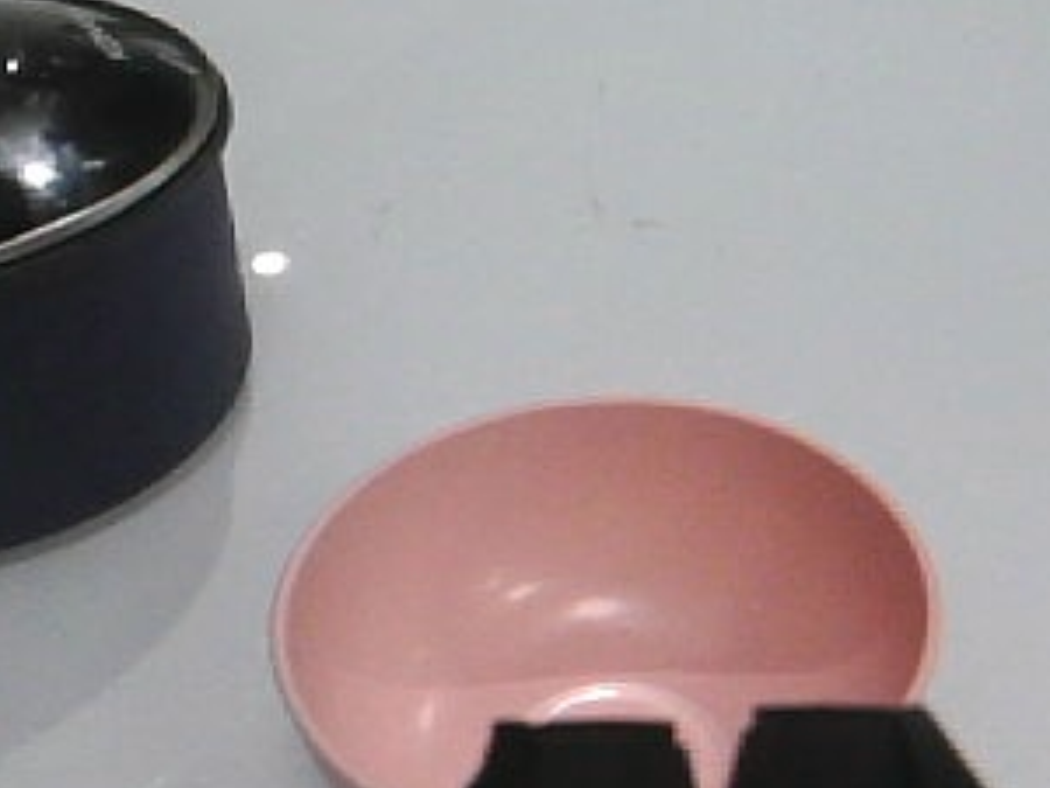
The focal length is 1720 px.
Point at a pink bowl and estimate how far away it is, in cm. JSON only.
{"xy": [663, 562], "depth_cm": 40.9}
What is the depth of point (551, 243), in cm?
58.3
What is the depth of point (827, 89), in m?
0.676
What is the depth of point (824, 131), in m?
0.648
